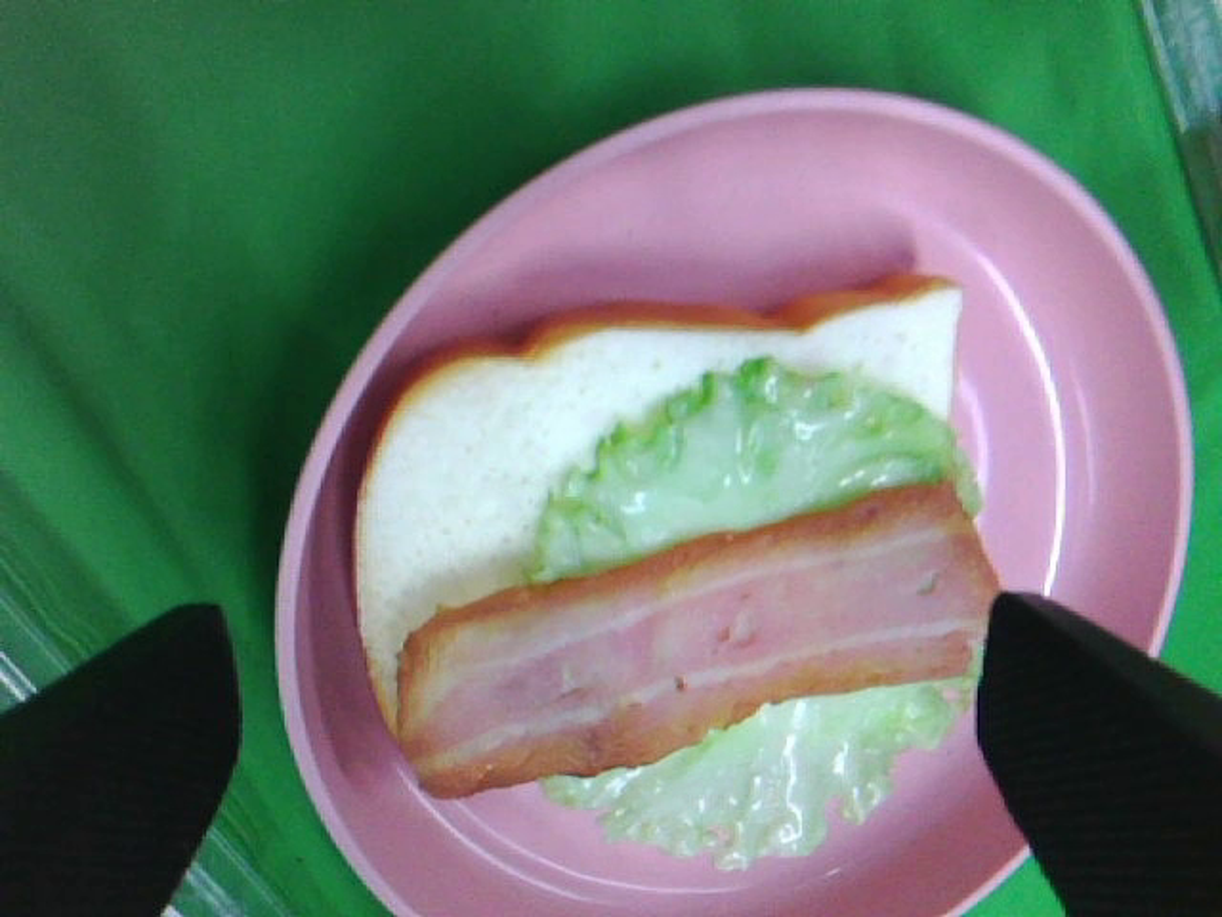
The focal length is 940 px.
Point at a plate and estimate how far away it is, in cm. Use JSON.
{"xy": [760, 199], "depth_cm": 19.9}
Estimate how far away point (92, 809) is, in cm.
8.9
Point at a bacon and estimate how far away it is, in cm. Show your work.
Pixel: (583, 677)
Edge pixels: (397, 724), (990, 564)
Size in pixels = √((990 - 397)² + (724 - 564)²) = 614 px
True size ≈ 13.1 cm
Distance = focal length × true size / size in pixels = 940 × 13.1 / 614 = 20.1 cm
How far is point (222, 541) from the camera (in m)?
0.20
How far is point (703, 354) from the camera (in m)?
0.19
